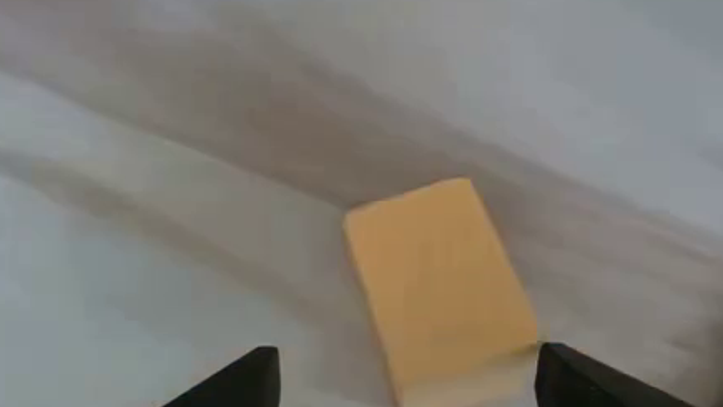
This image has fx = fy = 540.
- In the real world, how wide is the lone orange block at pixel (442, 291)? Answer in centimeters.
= 3.2
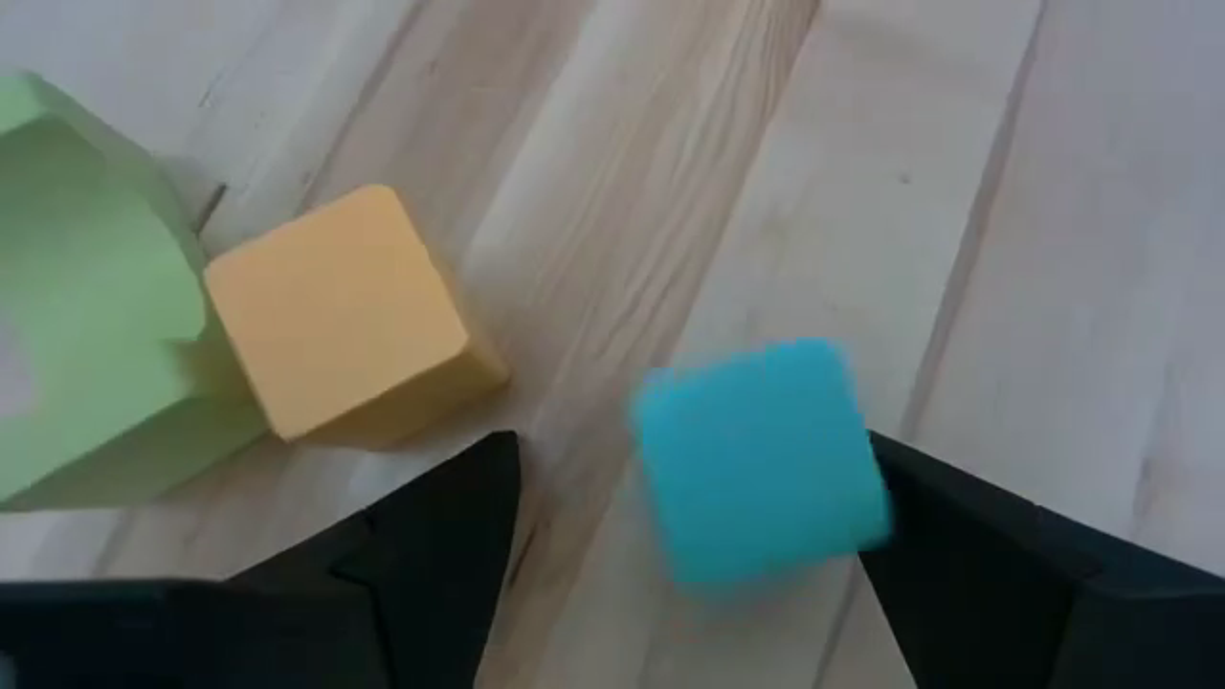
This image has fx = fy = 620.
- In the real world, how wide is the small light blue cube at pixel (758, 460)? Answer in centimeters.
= 2.9
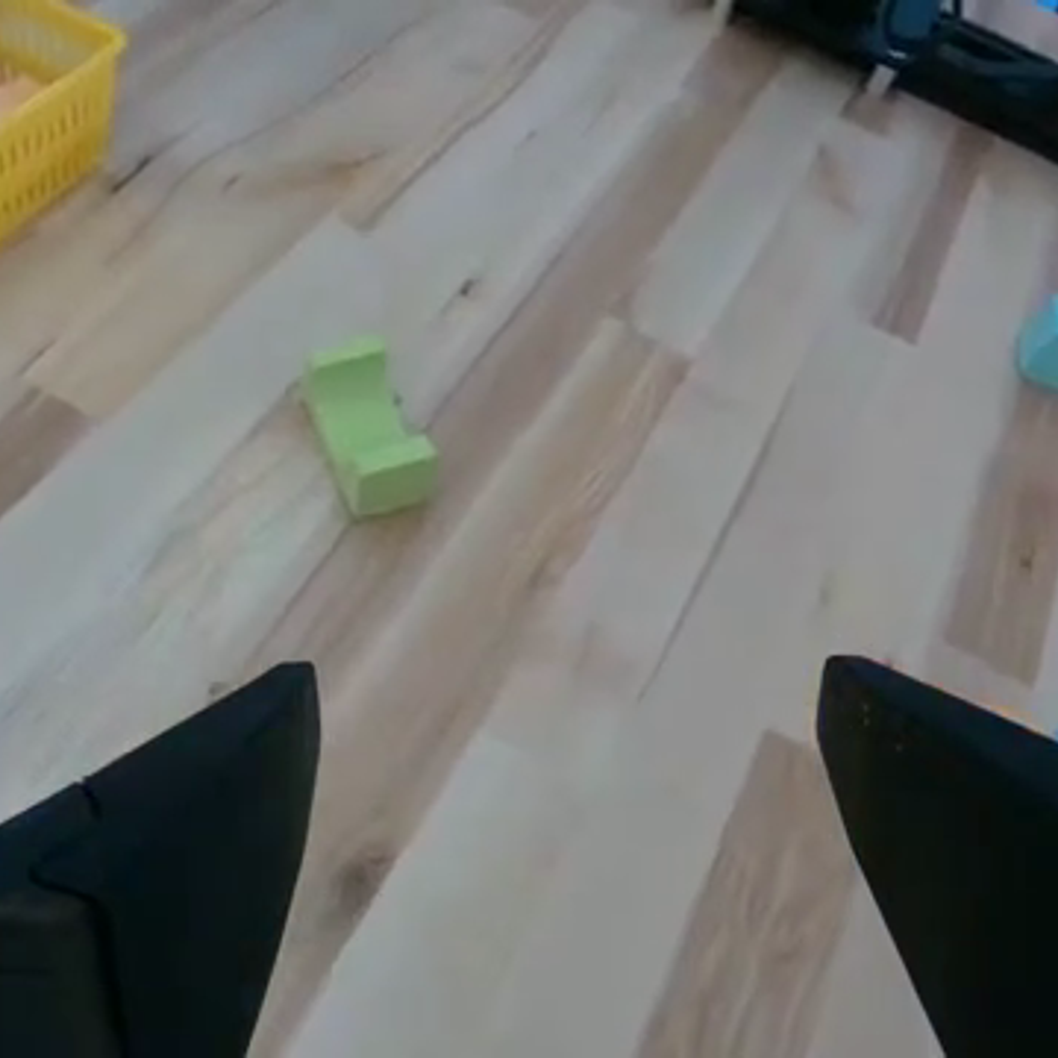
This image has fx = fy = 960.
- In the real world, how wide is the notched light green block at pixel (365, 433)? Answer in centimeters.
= 3.3
